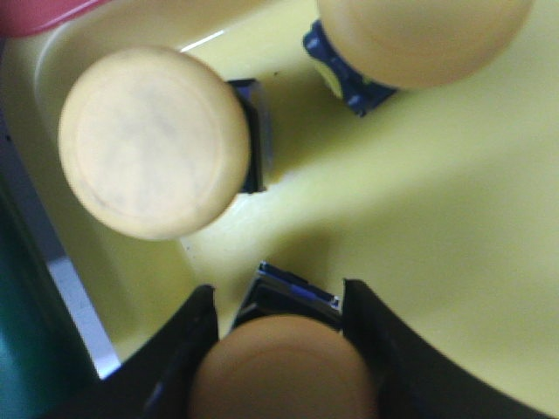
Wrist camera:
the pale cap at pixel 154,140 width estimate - 4 centimetres.
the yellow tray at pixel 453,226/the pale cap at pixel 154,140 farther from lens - The yellow tray.
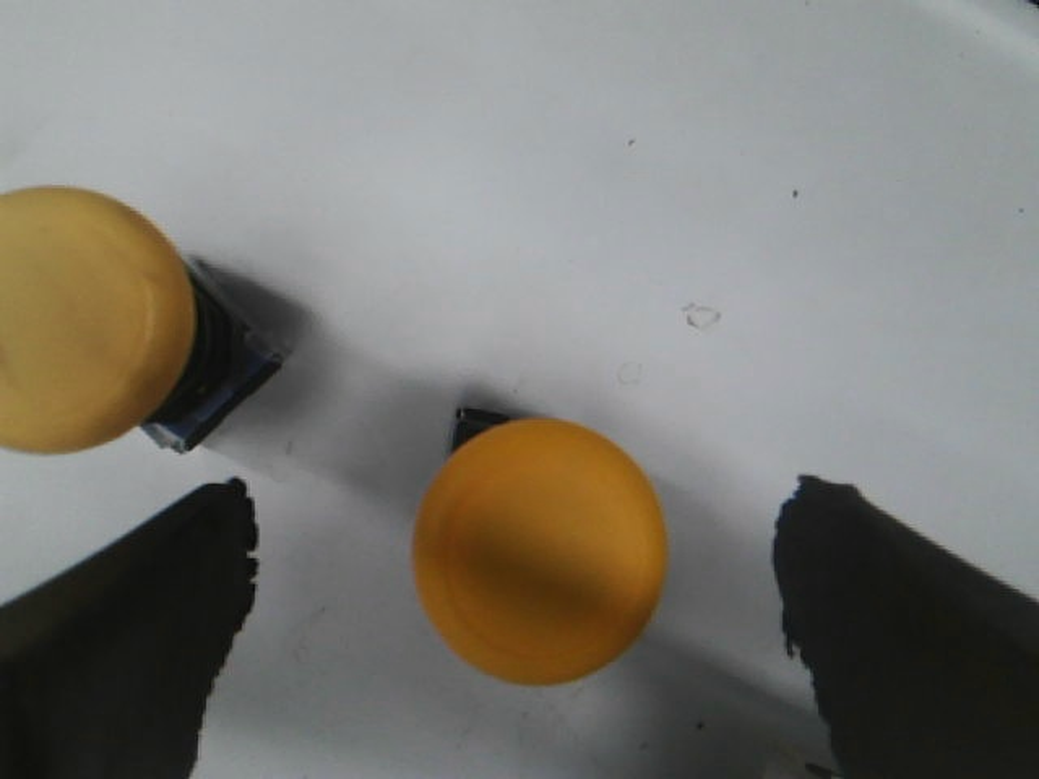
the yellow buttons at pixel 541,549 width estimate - 4 centimetres.
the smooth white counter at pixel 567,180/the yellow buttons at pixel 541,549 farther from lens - The smooth white counter.
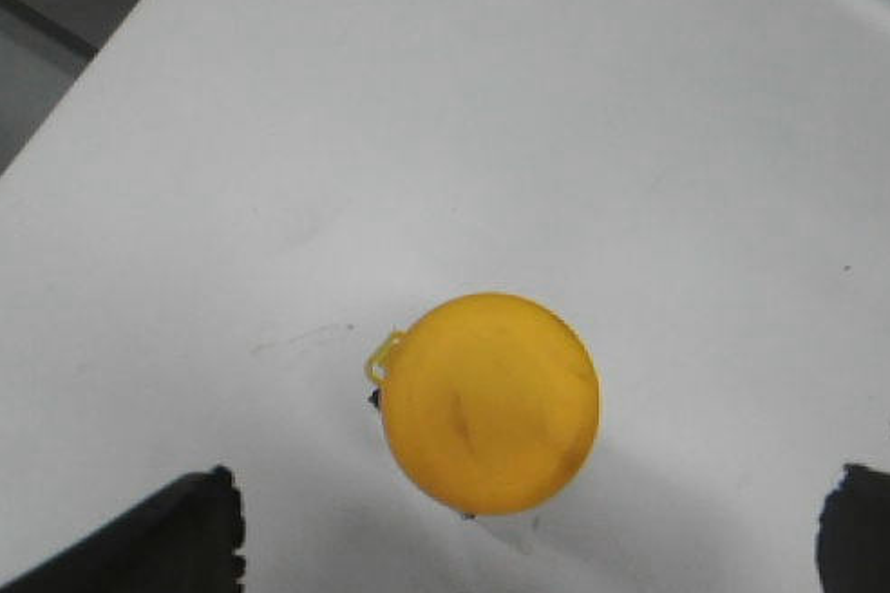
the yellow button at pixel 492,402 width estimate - 4 centimetres.
